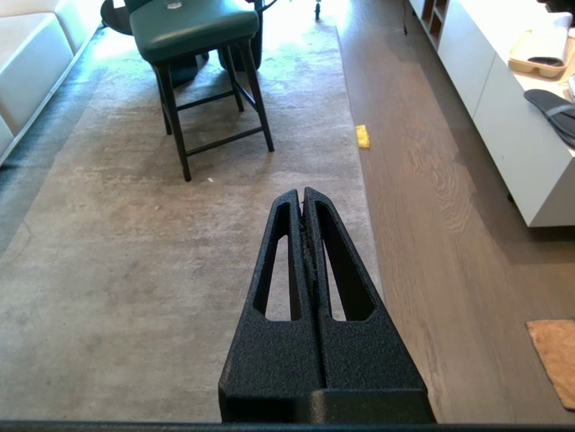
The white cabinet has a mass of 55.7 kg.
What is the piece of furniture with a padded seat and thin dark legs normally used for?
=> Sitting on
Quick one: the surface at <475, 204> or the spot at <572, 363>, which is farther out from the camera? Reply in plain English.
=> Between the spot at <572, 363> and the surface at <475, 204>, the object deeper in the scene is the surface at <475, 204>.
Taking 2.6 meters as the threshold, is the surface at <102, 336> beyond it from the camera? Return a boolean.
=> false
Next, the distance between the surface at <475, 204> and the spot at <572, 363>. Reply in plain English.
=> The actual distance between the surface at <475, 204> and the spot at <572, 363> is close to 0.61 meters.
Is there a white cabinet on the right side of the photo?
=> Yes, there is.
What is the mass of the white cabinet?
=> 55.7 kg
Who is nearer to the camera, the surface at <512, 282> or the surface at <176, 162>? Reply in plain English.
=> In the comparison between the surface at <512, 282> and the surface at <176, 162>, the closer to the camera is the surface at <512, 282>.
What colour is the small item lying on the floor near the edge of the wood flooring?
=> The small item is yellow.
